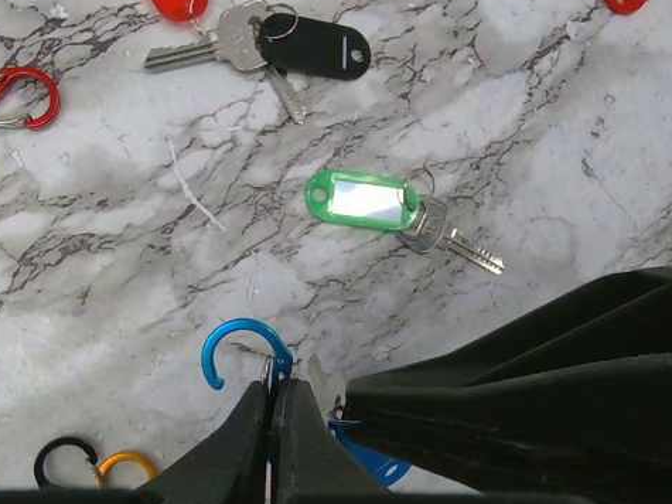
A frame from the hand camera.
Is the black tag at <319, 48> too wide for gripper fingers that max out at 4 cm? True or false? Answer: False.
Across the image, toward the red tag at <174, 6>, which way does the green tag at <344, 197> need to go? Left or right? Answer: Left.
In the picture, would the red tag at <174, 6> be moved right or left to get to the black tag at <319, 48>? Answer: Right.
